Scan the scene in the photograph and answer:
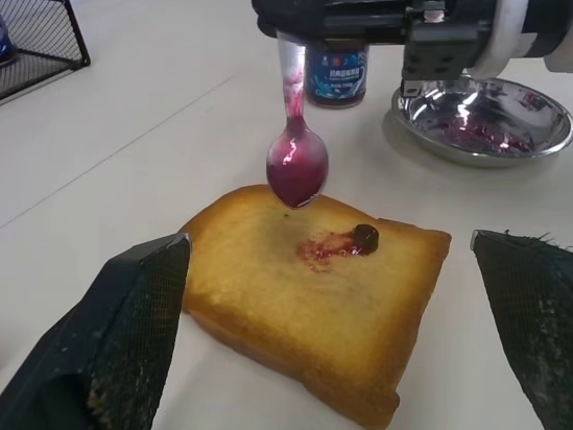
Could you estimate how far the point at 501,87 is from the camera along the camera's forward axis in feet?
1.12

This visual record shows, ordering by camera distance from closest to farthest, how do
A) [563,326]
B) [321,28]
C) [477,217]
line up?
[563,326], [321,28], [477,217]

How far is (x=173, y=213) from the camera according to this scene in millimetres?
279

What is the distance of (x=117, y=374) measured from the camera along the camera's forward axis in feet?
0.21

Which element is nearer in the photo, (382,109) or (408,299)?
(408,299)

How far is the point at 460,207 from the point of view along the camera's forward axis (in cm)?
27.4

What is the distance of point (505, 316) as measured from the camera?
8.7 centimetres

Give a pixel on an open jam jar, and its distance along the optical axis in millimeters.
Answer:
(338,68), 343 millimeters

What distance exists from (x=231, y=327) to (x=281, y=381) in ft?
0.11

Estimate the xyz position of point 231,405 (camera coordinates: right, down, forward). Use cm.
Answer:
(-2.4, 8.4, 18.3)

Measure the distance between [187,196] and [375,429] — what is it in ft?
0.63

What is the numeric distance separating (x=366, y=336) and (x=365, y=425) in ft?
0.12

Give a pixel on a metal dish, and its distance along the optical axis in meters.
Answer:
(484,116), 0.342 meters

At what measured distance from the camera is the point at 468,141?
12.64 inches

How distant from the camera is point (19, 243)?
10.24 inches

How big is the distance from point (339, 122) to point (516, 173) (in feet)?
0.48

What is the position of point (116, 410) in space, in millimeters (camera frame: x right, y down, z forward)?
(-26, 30, 63)

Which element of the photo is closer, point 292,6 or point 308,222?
point 292,6

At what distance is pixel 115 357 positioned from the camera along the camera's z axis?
0.06m
